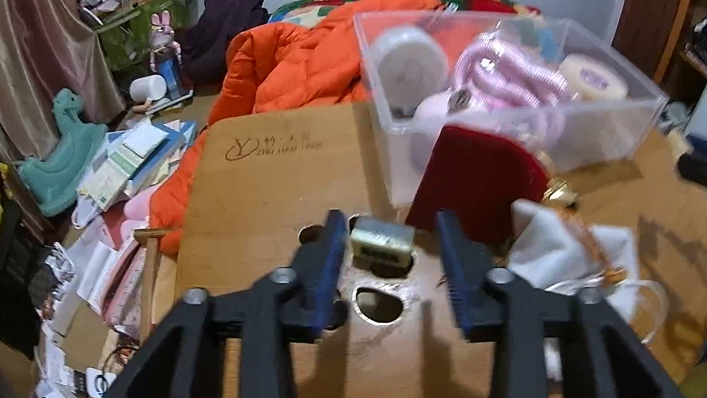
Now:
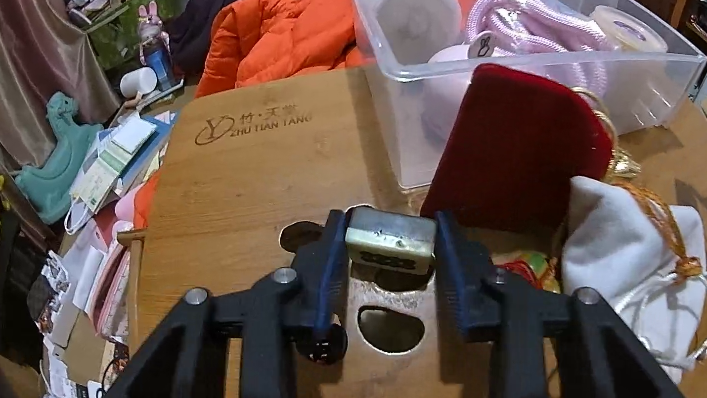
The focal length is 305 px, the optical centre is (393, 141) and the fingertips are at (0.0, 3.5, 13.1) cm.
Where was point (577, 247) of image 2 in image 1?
[517, 251]
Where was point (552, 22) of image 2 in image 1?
[524, 73]
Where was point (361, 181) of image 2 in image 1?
[362, 196]
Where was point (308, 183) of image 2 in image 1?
[319, 196]
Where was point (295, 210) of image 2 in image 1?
[310, 216]
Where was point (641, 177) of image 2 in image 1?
[592, 203]
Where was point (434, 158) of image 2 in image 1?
[416, 185]
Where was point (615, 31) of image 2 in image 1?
[579, 81]
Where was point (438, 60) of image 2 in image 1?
[422, 112]
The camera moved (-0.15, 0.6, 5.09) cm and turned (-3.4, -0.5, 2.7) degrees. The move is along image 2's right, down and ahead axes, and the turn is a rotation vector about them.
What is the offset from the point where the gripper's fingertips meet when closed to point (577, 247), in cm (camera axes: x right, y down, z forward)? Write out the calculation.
Match in image 1: (517, 251)
Lens distortion: too large to triangulate
Depth ≈ 9.9 cm
Right of the camera ≈ 7.3 cm
Down from the camera ≈ 4.2 cm
Offset = (right, down, depth) - fingertips = (7.3, 4.2, 9.9) - (0.0, 3.5, 13.1) = (7.3, 0.7, -3.2) cm
Between the fingers? no
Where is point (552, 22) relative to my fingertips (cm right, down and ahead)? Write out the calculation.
Match in image 1: (524, 73)
Lens distortion: too large to triangulate
Depth ≈ 17.8 cm
Right of the camera ≈ 11.0 cm
Down from the camera ≈ -8.2 cm
Offset = (right, down, depth) - fingertips = (11.0, -8.2, 17.8) - (0.0, 3.5, 13.1) = (11.0, -11.7, 4.7) cm
Between the fingers? no
